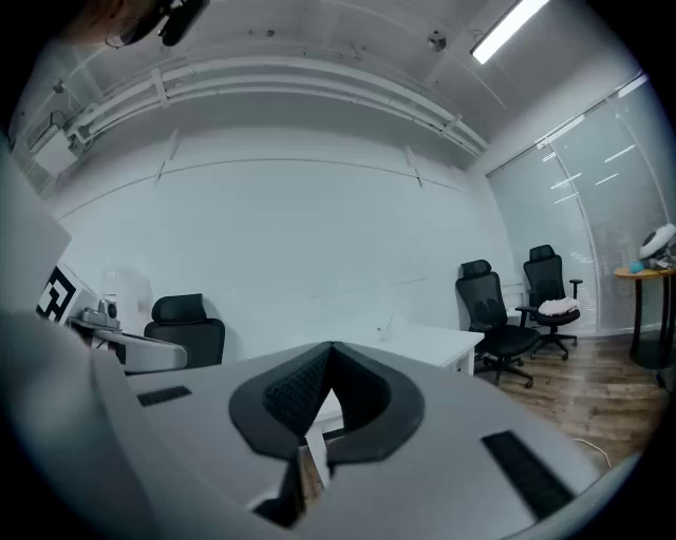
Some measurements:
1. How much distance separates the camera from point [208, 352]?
26.1 in
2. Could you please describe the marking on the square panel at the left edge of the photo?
A blocky black-and-white marker pattern
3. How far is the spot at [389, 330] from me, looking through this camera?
32.4 in
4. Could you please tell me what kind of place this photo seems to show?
It appears to be an indoor office or workspace with desks and chairs.
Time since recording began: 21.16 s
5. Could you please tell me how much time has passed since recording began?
21.16 s
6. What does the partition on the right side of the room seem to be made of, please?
It seems to be made of glass panels.
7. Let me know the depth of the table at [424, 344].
27.4 in
